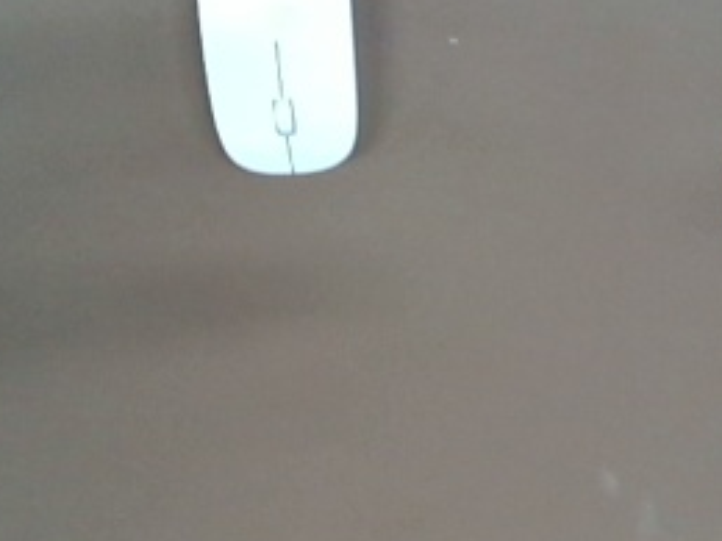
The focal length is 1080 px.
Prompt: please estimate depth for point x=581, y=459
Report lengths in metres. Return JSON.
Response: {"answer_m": 0.496}

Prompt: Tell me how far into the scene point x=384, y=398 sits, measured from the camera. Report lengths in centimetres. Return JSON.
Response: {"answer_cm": 48.6}

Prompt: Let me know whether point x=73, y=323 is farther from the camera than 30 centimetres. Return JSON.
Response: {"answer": true}

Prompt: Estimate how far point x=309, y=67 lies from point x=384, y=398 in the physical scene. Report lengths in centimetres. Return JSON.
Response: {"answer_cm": 15.3}

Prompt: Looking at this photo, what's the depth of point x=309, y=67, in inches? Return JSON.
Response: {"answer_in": 16.8}

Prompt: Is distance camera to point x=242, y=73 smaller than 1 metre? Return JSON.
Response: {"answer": true}

